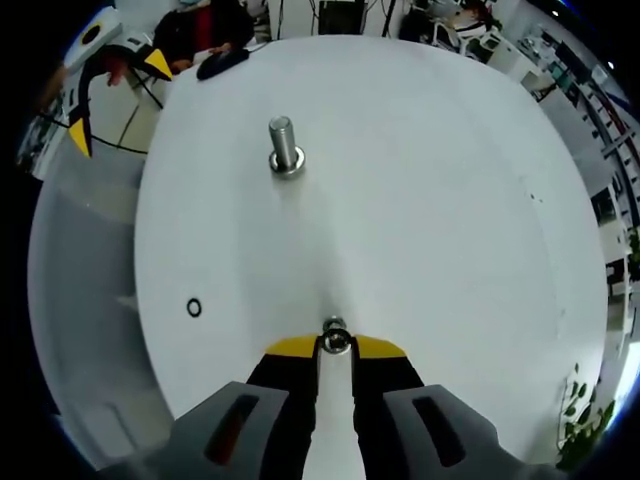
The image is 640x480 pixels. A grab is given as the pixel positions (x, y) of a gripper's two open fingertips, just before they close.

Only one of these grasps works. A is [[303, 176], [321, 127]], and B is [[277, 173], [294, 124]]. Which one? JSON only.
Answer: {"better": "B", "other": "slips"}

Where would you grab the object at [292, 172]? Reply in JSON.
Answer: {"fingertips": [[256, 147], [315, 145]]}

